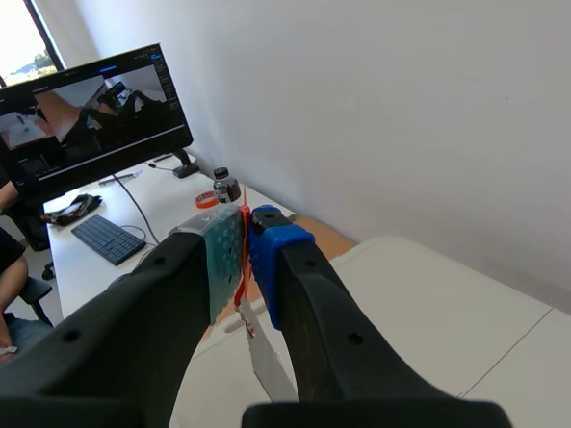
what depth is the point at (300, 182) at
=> 111 centimeters.
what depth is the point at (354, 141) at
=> 83 centimeters.
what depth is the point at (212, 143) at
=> 156 centimeters.
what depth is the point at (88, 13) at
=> 236 centimeters.
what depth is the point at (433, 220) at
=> 75 centimeters.
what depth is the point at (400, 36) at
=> 62 centimeters.
